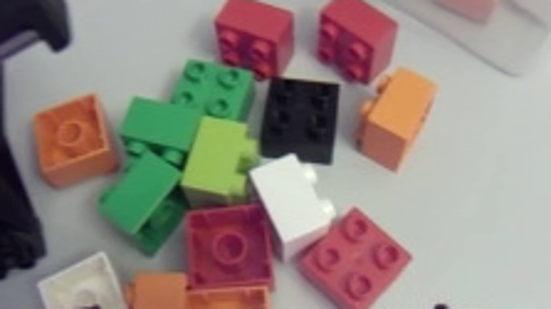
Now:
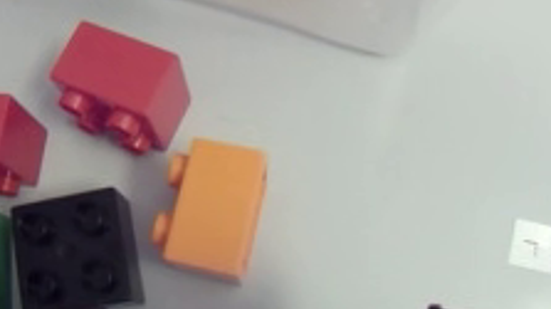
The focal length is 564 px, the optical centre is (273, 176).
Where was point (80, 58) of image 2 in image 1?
[341, 5]
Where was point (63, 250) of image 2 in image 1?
[300, 107]
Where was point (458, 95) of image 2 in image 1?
[550, 109]
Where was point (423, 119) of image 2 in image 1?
[526, 116]
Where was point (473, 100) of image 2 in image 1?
out of view
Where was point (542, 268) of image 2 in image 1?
out of view
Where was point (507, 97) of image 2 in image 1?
out of view
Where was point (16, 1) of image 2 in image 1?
out of view
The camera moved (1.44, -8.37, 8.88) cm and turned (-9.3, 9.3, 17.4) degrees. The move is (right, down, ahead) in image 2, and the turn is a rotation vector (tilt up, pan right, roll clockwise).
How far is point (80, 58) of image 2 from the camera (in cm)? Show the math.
Same point in image 1: (341, 5)
Lens distortion: too large to triangulate
Estimated depth ≈ 14.4 cm
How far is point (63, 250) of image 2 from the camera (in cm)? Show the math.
Same point in image 1: (300, 107)
Lens distortion: too large to triangulate
Estimated depth ≈ 14.2 cm
